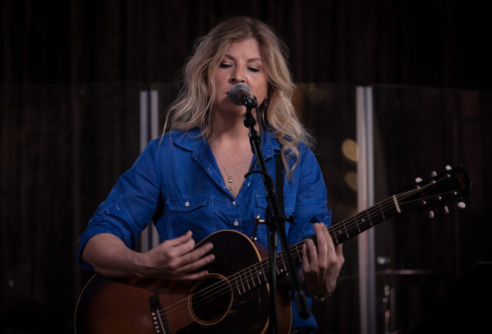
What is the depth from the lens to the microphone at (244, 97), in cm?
390.3
